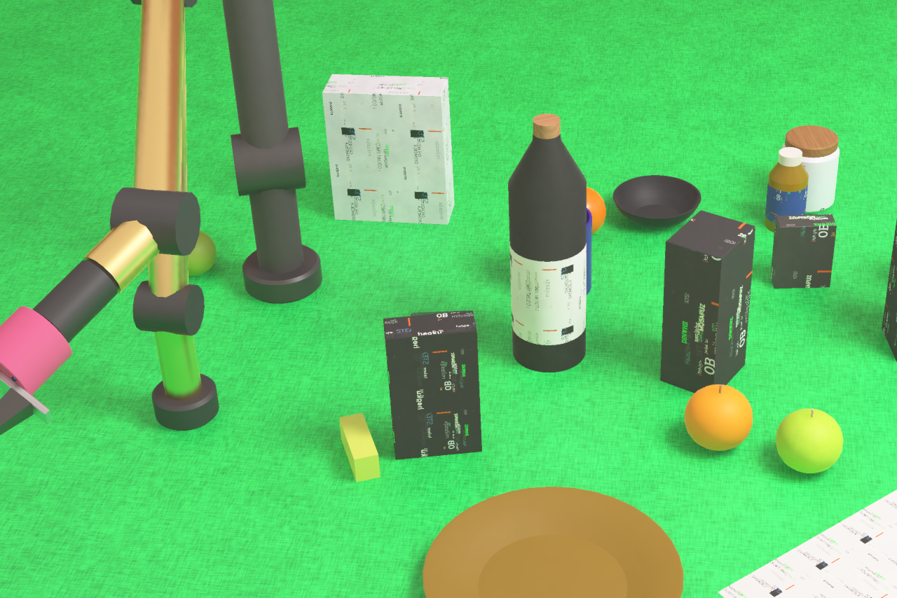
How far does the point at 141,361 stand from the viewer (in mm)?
1843

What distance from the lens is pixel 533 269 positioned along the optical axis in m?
1.710

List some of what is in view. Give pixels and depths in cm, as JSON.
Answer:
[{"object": "block", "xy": [359, 447], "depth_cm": 163.4}, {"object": "box", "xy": [706, 301], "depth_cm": 166.2}]

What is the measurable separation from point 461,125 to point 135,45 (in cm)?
67.3

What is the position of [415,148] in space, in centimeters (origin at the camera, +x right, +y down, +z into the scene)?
(-4.4, -20.2, 202.3)

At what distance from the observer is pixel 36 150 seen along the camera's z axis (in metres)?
2.328

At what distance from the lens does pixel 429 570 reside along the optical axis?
1.486 m

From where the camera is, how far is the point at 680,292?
167.8cm

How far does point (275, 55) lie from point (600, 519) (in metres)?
0.684

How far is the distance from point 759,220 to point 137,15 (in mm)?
1286

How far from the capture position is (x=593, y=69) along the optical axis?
8.129 ft

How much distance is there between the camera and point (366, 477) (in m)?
1.635

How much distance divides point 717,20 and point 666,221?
742 mm

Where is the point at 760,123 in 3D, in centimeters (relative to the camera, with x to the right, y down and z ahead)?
(47.4, -26.7, 229.1)

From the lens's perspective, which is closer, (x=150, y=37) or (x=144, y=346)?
(x=150, y=37)

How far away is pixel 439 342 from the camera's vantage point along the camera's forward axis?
5.189 feet

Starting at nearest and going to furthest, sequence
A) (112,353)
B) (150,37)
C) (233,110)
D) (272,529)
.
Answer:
(150,37) → (272,529) → (112,353) → (233,110)

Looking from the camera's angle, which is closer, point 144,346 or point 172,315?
point 172,315
